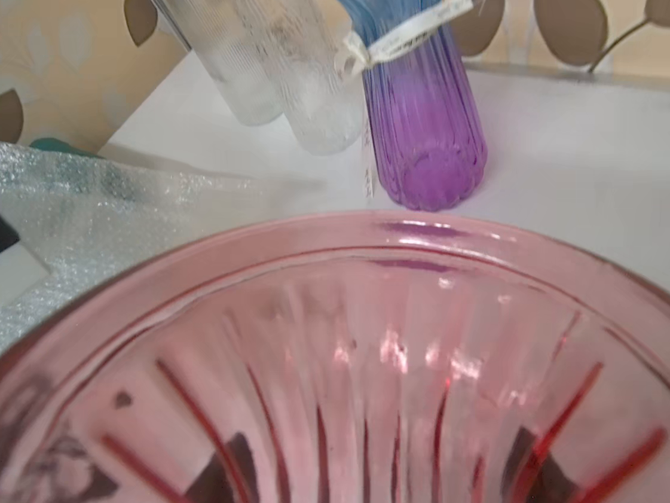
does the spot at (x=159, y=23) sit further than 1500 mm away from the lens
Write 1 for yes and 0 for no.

0

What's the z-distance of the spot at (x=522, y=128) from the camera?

394 mm

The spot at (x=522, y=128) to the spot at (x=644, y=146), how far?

107 mm

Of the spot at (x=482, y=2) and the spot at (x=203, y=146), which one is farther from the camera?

The spot at (x=203, y=146)

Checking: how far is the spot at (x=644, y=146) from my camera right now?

337 mm

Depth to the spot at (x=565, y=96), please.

395 mm

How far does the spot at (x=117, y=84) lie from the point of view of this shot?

713 mm

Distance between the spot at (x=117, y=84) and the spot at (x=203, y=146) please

281 mm

